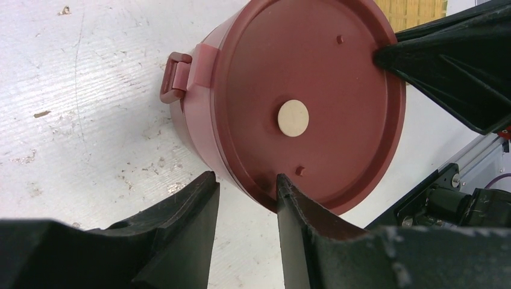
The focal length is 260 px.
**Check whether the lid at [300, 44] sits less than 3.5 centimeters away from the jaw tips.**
no

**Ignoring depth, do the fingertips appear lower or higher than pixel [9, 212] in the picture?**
higher

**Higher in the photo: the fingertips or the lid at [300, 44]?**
the lid at [300, 44]

